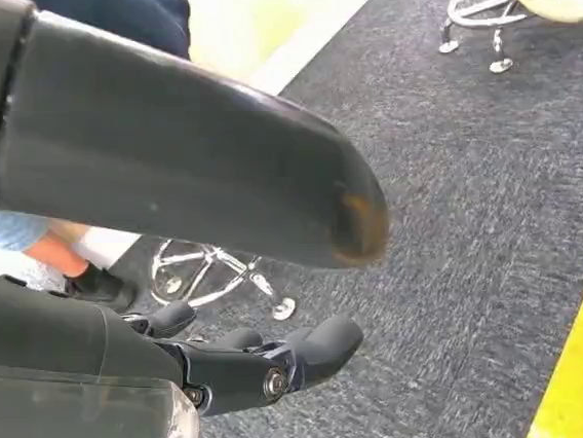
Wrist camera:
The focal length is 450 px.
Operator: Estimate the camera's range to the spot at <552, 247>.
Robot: I'd estimate 30.2 in.
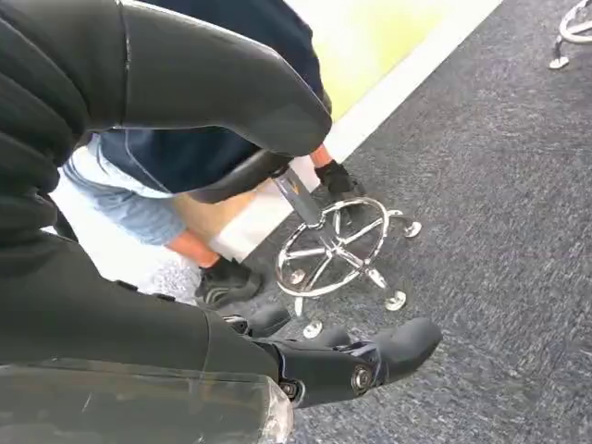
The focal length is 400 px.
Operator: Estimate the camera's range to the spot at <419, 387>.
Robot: I'd estimate 27.8 in.
